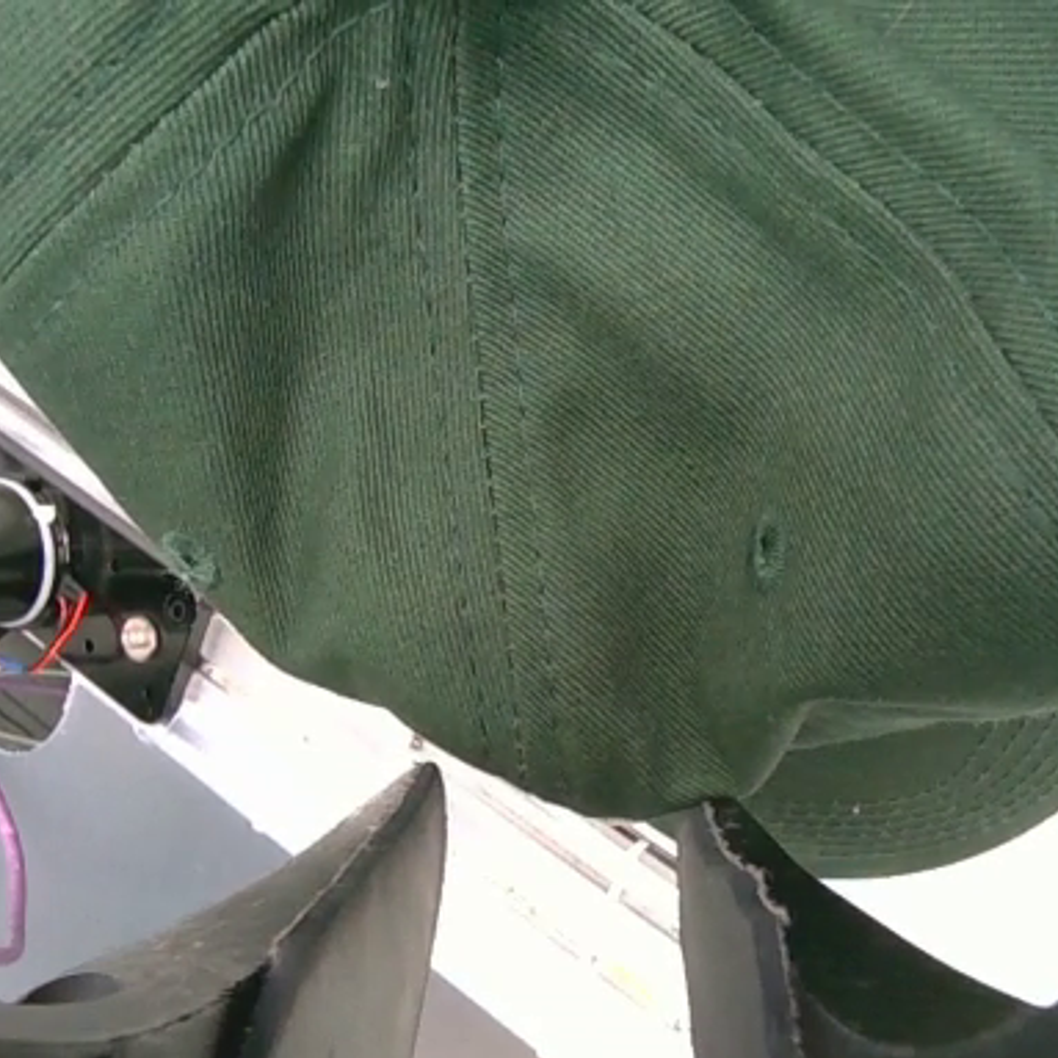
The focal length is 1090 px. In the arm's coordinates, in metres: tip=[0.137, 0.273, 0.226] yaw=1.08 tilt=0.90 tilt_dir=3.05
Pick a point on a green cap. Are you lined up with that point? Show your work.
Green cap: at (796, 407)
Spot straight below the gripper: (884, 686)
Gap right in the image ≈ 0.043 m, ignoring height (the point only appears left of the landing spot because of the viewpoint)
Gap up in the image ≈ 0.045 m
Image right, in the arm's axes = (cos(yaw), sin(yaw)) = (cos(1.08), sin(1.08)) = (0.471, 0.882)
Image up, in the arm's axes = (-sin(yaw), cos(yaw)) = (-0.882, 0.471)
Move = gap right · image right + gap up · image up = 0.043 · (0.471, 0.882) + 0.045 · (-0.882, 0.471) = (-0.019, 0.059) m
New position = tip + move = (0.137, 0.273) + (-0.019, 0.059) = (0.118, 0.332) m
Distance to move = √((-0.019)² + 0.059²) = 0.062 m
Lined up (within 0.02 m)? 0.062 ≥ 0.02, so no
